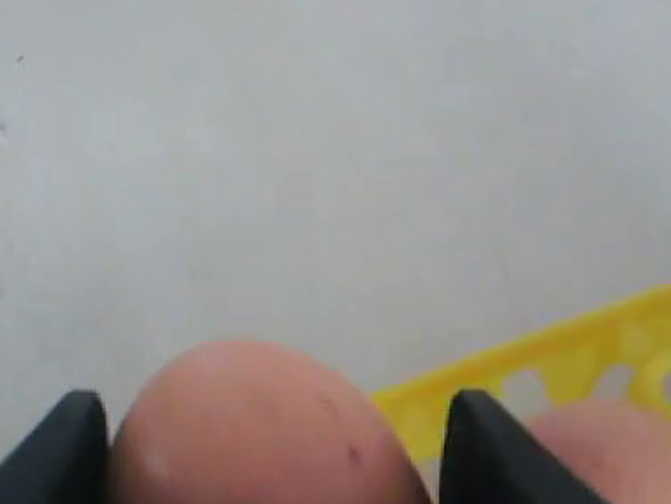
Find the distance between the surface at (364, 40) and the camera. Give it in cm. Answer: Somewhere near 30.2 centimeters.
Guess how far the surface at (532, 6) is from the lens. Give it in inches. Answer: 11.4 inches or so.
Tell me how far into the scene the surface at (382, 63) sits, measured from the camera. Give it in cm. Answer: 29.4 centimeters or so.
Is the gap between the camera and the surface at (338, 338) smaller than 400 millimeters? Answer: yep
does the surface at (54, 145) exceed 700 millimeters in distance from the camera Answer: nope
